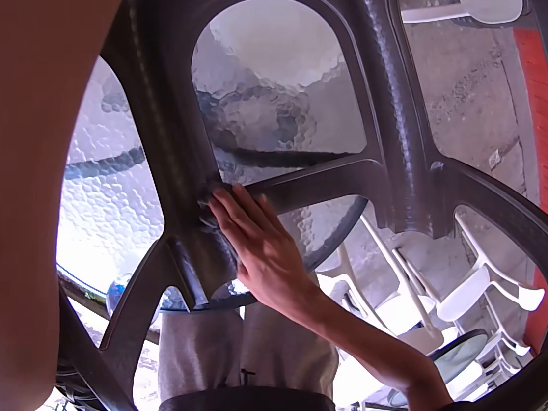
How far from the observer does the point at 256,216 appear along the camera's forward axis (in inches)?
14.48

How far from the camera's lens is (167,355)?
1.633 feet

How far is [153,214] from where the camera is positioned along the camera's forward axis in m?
0.404

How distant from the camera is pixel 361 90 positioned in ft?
1.088

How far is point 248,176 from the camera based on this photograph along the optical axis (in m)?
0.405

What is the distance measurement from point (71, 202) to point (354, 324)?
42.9 centimetres

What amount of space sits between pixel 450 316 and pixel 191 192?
160.3 cm

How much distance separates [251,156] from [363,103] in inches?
6.31

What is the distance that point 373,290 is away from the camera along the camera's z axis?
1.754 meters

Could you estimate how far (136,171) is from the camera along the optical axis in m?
0.367

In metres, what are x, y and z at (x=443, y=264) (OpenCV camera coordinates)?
(1.168, 0.409, 1.818)

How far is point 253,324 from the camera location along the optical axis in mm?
546

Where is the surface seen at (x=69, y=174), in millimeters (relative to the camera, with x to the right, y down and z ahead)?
(-274, -40, 338)

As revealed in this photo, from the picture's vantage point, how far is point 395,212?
0.424 m

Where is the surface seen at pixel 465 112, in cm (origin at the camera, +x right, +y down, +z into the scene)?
(96.9, -45.3, 123.7)
